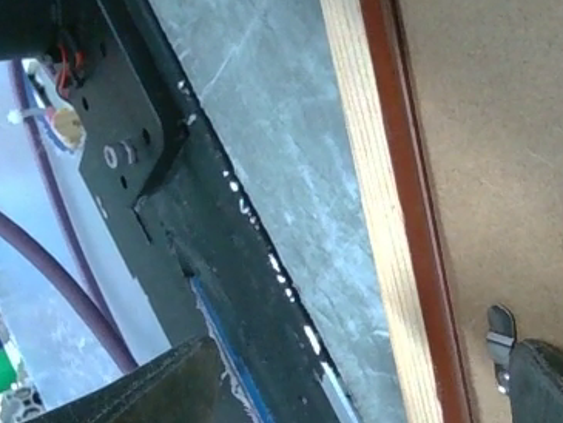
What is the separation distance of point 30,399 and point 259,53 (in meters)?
0.56

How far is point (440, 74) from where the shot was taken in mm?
145

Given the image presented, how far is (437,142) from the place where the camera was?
5.95 inches

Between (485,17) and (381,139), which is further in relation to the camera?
(381,139)

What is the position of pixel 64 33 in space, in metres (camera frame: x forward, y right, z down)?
(0.297, -0.087, -0.072)

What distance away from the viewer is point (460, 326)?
0.528 feet

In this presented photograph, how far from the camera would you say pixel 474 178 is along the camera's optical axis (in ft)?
0.47

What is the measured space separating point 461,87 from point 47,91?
290 millimetres

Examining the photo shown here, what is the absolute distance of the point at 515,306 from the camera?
144 millimetres

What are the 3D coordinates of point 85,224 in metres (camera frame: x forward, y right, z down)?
(0.390, -0.106, 0.008)

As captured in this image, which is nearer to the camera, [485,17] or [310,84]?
[485,17]

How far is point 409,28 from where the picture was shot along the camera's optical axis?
14.9 centimetres

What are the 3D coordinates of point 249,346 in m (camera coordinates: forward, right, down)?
(0.277, -0.012, 0.056)

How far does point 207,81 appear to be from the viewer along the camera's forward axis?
248mm

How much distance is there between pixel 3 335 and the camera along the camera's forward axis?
0.71 metres

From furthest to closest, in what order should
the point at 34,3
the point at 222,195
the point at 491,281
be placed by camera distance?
1. the point at 34,3
2. the point at 222,195
3. the point at 491,281

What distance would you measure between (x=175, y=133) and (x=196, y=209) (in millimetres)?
32

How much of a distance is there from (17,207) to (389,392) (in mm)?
367

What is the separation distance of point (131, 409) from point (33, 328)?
1.707 feet

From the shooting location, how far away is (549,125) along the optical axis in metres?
0.12

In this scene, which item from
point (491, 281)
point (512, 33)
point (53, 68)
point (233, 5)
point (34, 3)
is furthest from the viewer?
point (53, 68)

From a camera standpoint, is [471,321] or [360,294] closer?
[471,321]

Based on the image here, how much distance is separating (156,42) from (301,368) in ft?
0.44
